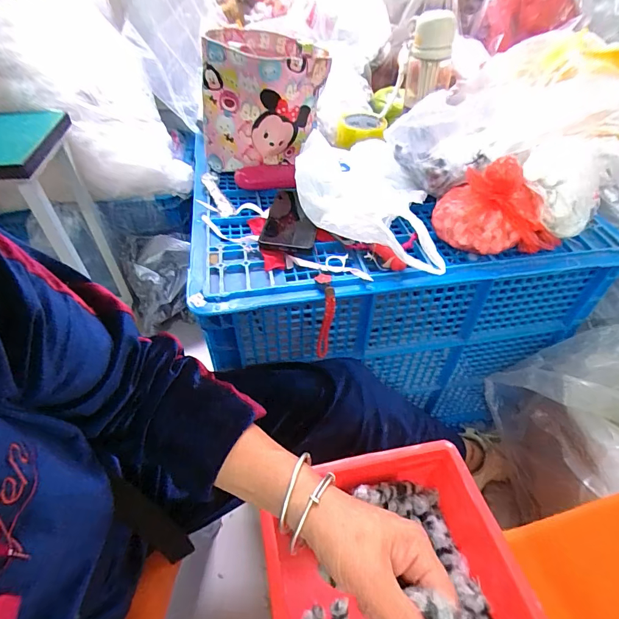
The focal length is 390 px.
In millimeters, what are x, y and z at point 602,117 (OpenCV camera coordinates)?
(385, -252, 506)

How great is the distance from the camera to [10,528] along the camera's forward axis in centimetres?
23.5

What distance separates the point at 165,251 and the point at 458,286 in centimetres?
75.0

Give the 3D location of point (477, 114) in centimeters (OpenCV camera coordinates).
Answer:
(22.8, -26.4, 52.3)

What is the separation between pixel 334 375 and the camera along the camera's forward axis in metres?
0.55

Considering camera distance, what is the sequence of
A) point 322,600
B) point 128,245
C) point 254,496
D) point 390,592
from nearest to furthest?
point 390,592 < point 254,496 < point 322,600 < point 128,245

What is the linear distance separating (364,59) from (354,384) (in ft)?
2.26

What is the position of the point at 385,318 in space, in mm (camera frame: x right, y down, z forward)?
(112, 13, 569)

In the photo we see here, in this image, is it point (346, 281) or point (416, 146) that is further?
point (416, 146)

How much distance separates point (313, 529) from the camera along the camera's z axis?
29.0cm

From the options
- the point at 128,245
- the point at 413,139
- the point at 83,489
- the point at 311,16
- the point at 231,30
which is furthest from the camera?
the point at 128,245

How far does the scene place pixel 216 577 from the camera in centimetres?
71.8

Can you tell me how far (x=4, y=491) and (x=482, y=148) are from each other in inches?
25.47

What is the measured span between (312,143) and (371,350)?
33.9 centimetres

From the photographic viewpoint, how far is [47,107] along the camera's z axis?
765 millimetres

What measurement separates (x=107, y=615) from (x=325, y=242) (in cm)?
48.6

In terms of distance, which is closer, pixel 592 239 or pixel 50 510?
pixel 50 510

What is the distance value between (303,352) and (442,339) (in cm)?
22.9

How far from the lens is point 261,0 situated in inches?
31.12

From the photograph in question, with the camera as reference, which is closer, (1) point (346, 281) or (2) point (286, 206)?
(1) point (346, 281)

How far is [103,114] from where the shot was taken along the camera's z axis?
2.736 feet

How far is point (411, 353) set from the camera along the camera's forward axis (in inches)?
25.43

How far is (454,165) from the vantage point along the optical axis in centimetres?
58.3
